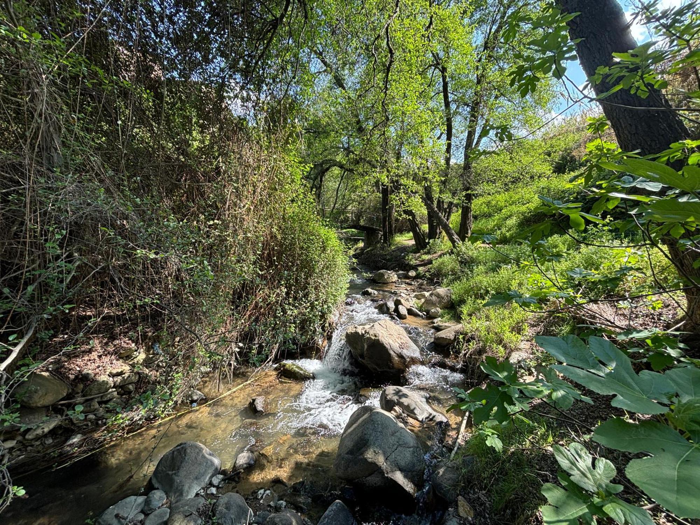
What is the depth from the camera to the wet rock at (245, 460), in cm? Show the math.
Edge pixels: (234, 461), (255, 461)
Physical size across the line of sight ≈ 22.4 cm
Size in pixels = 255 - 234 = 21 px
Focal length ≈ 280 px
Distance from the camera = focal length · physical size / size in pixels = 280 · 22.4 / 21 = 298.7 cm
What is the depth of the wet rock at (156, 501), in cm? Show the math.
Edge pixels: (142, 509), (165, 495)
Physical size across the line of sight ≈ 24.6 cm
Size in pixels = √((165 - 142)² + (509 - 495)²) = 27 px
Distance from the camera = focal length · physical size / size in pixels = 280 · 24.6 / 27 = 255.1 cm
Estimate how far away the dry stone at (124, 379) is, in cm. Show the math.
Edge pixels: (113, 381), (139, 375)
Physical size across the line of sight ≈ 29.5 cm
Size in pixels = √((139 - 113)² + (381 - 375)²) = 27 px
Distance from the camera = focal length · physical size / size in pixels = 280 · 29.5 / 27 = 305.9 cm
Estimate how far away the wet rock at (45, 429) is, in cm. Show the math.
Edge pixels: (25, 440), (60, 416)
Physical size across the line of sight ≈ 40.3 cm
Size in pixels = √((60 - 25)² + (440 - 416)²) = 42 px
Distance from the camera = focal length · physical size / size in pixels = 280 · 40.3 / 42 = 268.7 cm
